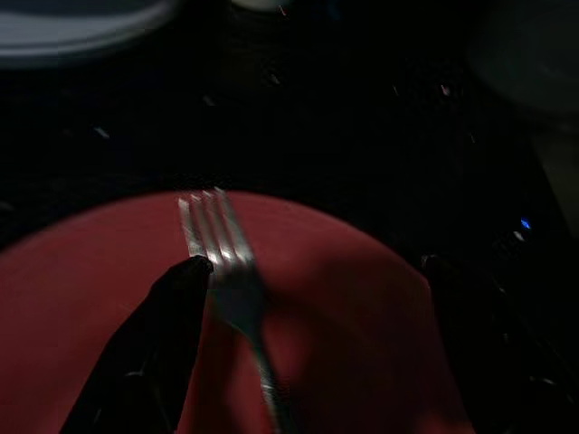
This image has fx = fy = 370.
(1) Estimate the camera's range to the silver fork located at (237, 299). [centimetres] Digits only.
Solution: 14.1
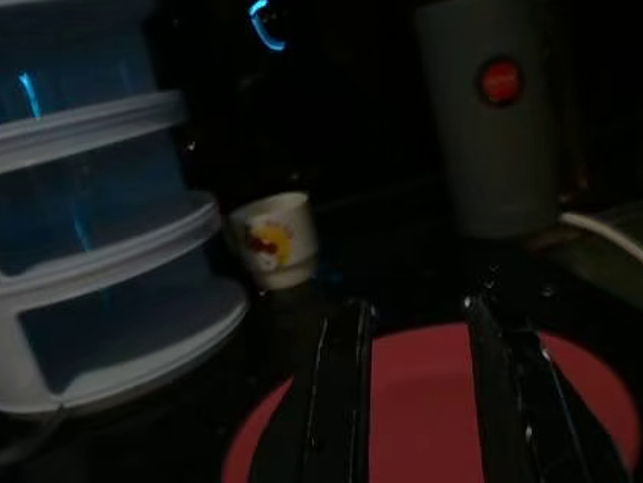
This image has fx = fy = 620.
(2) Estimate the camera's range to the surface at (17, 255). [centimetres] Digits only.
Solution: 49.1
